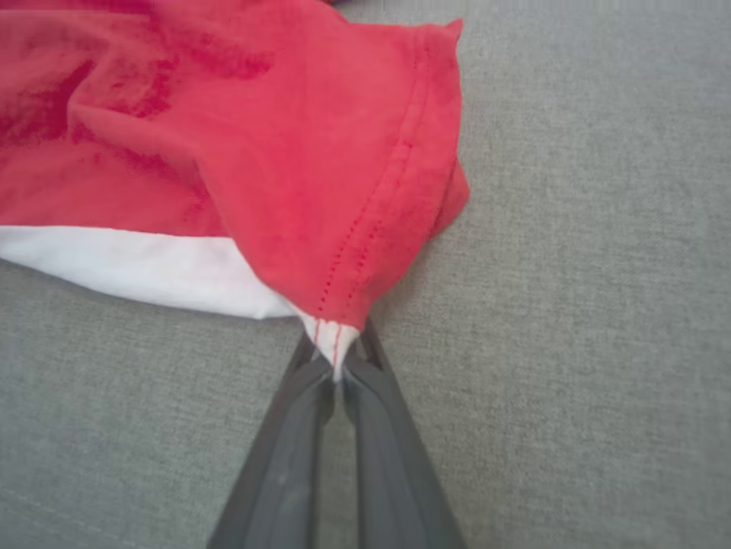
- Measure the straight-line distance from the surface at [499, 251] to the surface at [563, 45]. Roughly is fine.
- roughly 13 cm
- Which is nearer in depth, the surface at [366, 149] or the surface at [563, 45]?
- the surface at [366, 149]
- Please tell me the depth of the surface at [81, 422] as seen from the camera. Roughly is fine.
- roughly 11 cm
